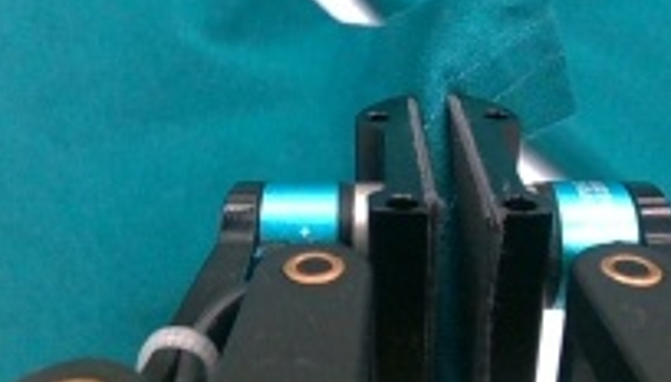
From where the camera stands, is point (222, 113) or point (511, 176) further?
point (222, 113)

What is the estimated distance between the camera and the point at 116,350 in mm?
131

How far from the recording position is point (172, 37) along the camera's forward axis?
0.533 feet

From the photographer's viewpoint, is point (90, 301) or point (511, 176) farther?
point (90, 301)

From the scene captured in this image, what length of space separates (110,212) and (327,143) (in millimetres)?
46

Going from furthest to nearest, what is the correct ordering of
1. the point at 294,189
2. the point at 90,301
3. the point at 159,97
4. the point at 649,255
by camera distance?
the point at 159,97
the point at 90,301
the point at 294,189
the point at 649,255

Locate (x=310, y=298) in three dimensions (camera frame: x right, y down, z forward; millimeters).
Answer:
(-2, 10, 70)

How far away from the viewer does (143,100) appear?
0.154 metres

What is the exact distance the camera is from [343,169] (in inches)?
5.76

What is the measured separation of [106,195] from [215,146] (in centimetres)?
2.4

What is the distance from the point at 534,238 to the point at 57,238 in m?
0.093

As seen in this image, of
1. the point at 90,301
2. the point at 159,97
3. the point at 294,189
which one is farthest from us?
the point at 159,97

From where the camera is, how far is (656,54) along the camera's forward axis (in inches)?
6.68

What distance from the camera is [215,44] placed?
16.3cm

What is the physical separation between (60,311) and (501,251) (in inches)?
3.37

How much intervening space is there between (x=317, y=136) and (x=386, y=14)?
0.041 meters

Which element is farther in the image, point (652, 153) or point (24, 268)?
point (652, 153)

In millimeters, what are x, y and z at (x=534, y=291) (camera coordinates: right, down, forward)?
(24, 12, 86)

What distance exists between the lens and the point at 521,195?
0.283 feet

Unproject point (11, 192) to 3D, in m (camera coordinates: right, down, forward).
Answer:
(-0.062, 0.000, 0.140)

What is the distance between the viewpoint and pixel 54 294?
134 mm

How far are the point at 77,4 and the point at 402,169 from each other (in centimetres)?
10.5

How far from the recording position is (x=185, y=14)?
6.51 inches
